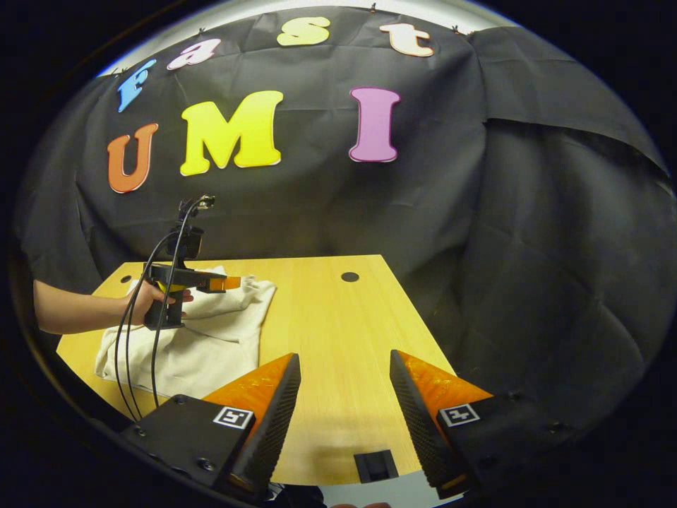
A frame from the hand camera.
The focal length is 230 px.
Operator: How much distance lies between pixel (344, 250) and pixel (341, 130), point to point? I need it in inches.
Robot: 19 inches
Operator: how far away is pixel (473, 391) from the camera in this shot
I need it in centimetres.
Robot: 8 centimetres
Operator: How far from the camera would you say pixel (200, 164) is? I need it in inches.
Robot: 23 inches
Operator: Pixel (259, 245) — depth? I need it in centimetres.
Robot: 77 centimetres
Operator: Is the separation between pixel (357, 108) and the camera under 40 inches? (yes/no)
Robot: yes
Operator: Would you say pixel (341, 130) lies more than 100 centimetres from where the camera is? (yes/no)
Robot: no
